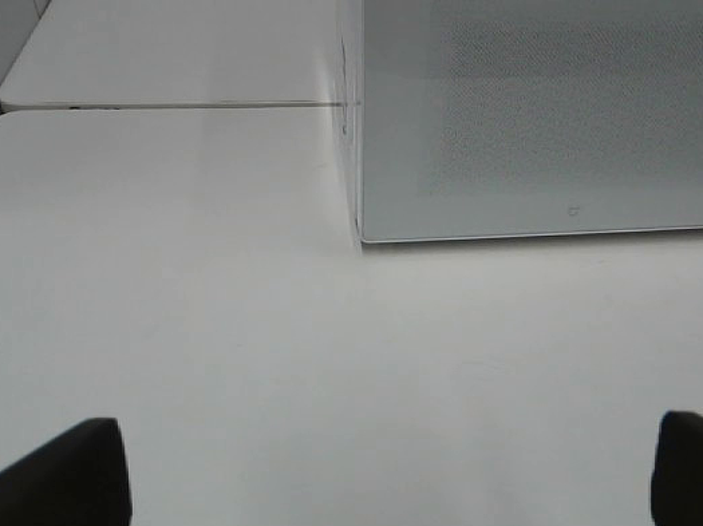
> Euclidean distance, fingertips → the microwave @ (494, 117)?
0.375 m
